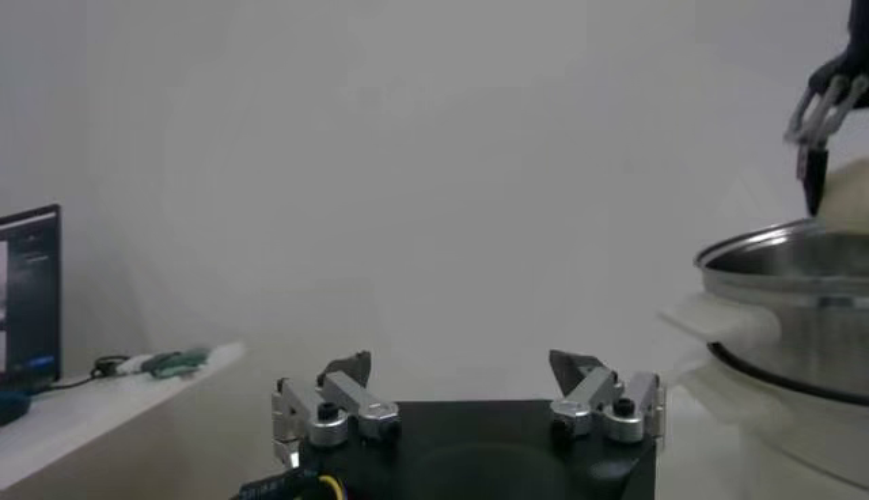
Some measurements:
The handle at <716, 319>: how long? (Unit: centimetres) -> 7.5
